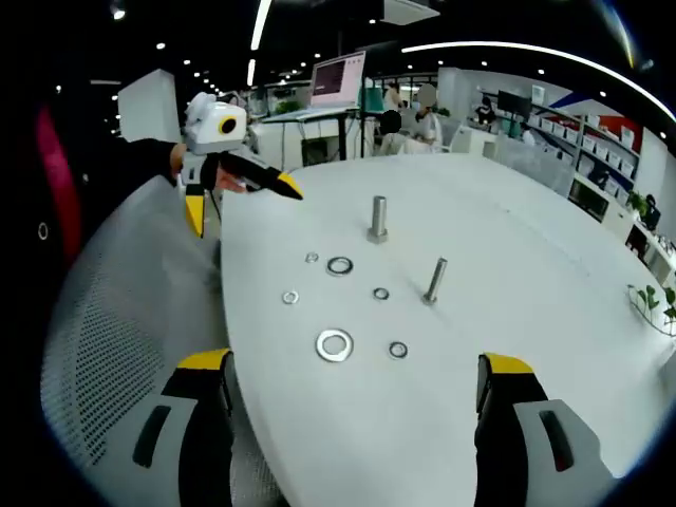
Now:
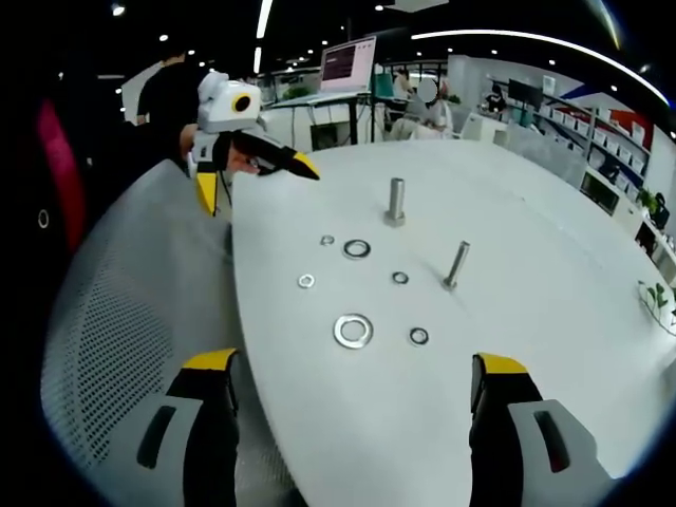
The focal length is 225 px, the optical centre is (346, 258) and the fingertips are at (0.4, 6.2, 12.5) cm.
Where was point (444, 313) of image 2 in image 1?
[424, 327]
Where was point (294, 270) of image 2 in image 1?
[279, 287]
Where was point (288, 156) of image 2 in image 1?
[273, 177]
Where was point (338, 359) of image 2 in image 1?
[321, 372]
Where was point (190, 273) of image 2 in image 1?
[181, 288]
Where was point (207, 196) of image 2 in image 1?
[195, 219]
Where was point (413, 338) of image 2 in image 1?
[392, 352]
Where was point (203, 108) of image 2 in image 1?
[191, 129]
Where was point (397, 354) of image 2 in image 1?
[377, 367]
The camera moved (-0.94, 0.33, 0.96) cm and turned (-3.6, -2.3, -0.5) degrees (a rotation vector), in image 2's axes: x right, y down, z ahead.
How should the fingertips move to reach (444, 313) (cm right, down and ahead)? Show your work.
Match in image 1: (424, 327)
Lens distortion: too large to triangulate
Depth ~ 20.3 cm
Right of the camera ~ 9.7 cm
Down from the camera ~ 5.4 cm
Offset = (right, down, depth) - fingertips = (9.7, 5.4, 20.3) - (0.4, 6.2, 12.5) = (9.3, -0.8, 7.8) cm
Between the fingers? no
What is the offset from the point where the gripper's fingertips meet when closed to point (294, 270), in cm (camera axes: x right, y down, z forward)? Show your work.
Match in image 1: (279, 287)
Lens distortion: small
Corrected for the turn = (279, 287) rotated by (3.6, 2.3, 0.5) degrees = (289, 272)
Parallax in x = 289 - 294 = -5 px, too small to triangulate
Depth ~ 25.6 cm
Right of the camera = (x - centre x) * depth / focal length = (294 - 346) * 25.6 / 225 = -5.9 cm
Down from the camera = (y - centre y) * depth / focal length = (270 - 258) * 25.6 / 225 = 1.4 cm
Offset = (right, down, depth) - fingertips = (-5.9, 1.4, 25.6) - (0.4, 6.2, 12.5) = (-6.3, -4.8, 13.1) cm
Between the fingers? no
